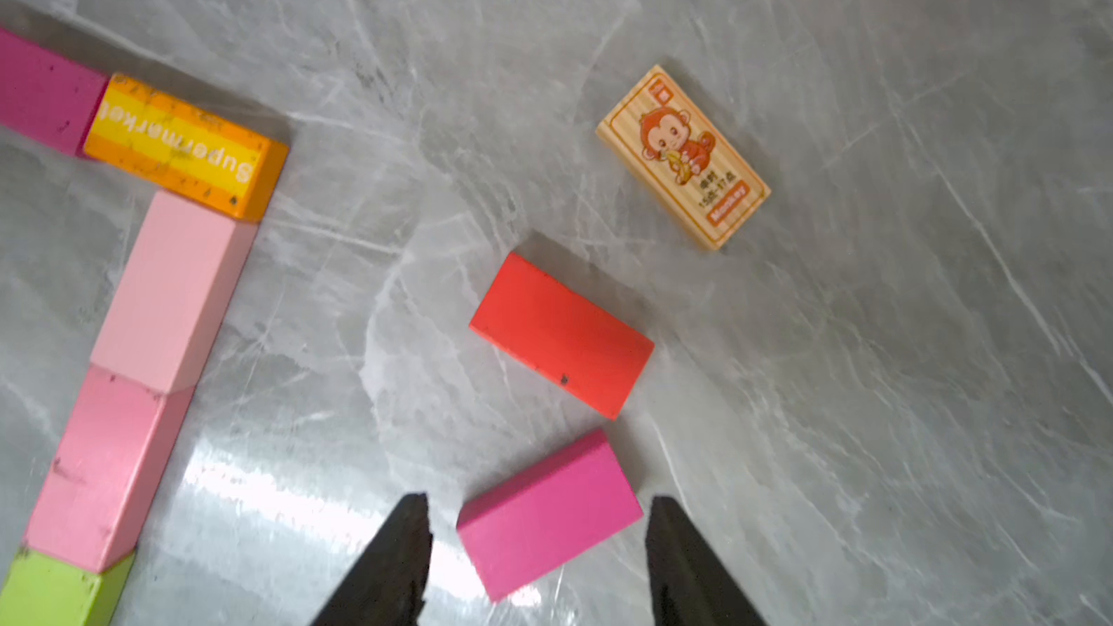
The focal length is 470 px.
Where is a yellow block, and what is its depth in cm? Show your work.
Position in the image: (209, 160)
Endpoints: (168, 190), (202, 110)
Apparent size = sqrt((202 - 168)^2 + (190 - 110)^2) = 87 px
True size: about 2.8 cm
Distance = focal length * true size / apparent size = 470 * 2.8 / 87 = 15.1 cm
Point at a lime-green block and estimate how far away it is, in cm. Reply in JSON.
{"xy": [55, 603], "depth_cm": 15.7}
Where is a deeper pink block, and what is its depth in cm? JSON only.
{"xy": [50, 95], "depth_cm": 15.9}
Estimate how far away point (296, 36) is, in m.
0.178
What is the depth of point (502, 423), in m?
0.178
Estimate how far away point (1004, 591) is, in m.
0.185
